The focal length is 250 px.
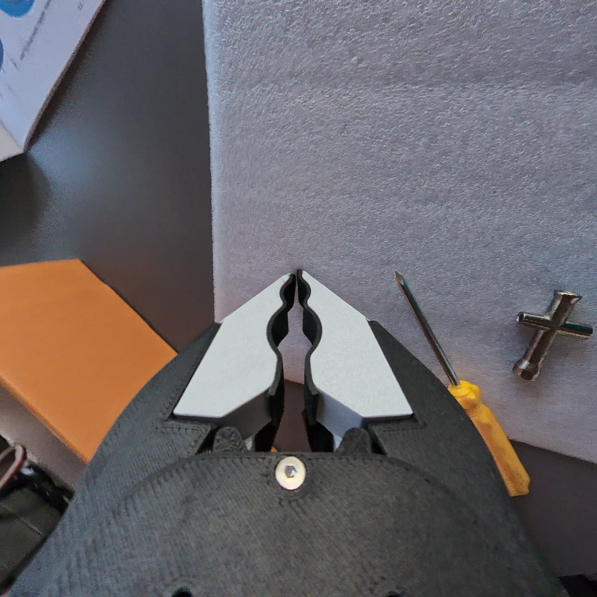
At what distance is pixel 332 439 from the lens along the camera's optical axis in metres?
0.184

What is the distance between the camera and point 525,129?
0.104 metres

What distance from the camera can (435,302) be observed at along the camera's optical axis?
0.135 metres

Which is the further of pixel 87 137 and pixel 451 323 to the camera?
pixel 87 137

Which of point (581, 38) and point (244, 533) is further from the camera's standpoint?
point (581, 38)

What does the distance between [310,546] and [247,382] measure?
0.130 ft

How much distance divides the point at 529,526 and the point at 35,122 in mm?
431

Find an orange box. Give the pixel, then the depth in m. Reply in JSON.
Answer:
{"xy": [64, 339], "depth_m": 0.155}

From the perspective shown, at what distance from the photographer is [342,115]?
0.120 metres

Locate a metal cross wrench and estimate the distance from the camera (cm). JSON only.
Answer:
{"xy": [549, 332], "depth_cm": 12.0}

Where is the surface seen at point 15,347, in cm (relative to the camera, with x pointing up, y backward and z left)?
(-2.7, -13.6, 15.4)

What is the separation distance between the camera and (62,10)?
142mm

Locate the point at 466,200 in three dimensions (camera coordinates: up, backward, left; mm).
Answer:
(46, -117, -79)

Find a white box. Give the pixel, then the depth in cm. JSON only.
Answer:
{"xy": [32, 64], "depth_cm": 15.7}

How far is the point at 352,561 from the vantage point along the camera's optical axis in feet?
0.131

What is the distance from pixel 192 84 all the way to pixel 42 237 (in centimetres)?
18.0

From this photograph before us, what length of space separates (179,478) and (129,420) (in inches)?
0.97

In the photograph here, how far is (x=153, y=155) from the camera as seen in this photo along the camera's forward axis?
156 mm

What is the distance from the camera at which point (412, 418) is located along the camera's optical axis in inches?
2.52

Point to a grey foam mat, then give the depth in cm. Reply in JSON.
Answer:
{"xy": [387, 145], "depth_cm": 11.9}

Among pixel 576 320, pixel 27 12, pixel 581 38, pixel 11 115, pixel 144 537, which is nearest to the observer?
pixel 144 537

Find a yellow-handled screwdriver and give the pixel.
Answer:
(484, 429)
